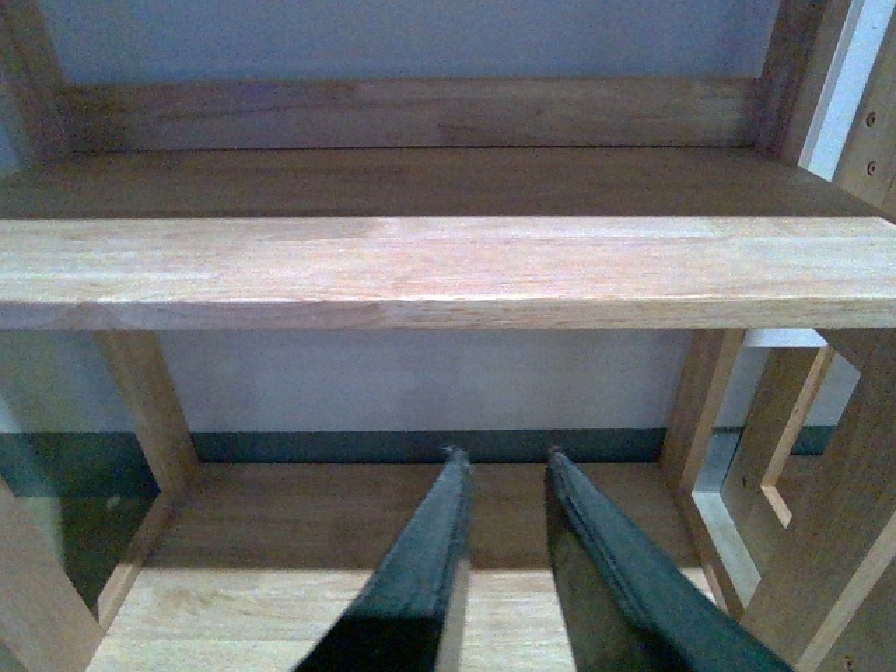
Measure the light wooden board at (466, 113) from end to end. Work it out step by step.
Physical size: about 62.5 cm
Opposite edges: (72, 116), (752, 111)
Apparent size = sqrt((752 - 72)^2 + (116 - 111)^2) = 680 px
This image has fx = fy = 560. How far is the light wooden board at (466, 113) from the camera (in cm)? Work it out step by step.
Depth = focal length * physical size / apparent size = 560 * 62.5 / 680 = 51.5 cm
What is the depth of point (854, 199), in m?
0.397
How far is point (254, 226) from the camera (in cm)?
35.9
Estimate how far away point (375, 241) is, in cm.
33.3
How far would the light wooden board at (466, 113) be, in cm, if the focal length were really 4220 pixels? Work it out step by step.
Depth = focal length * physical size / apparent size = 4220 * 62.5 / 680 = 387.9 cm
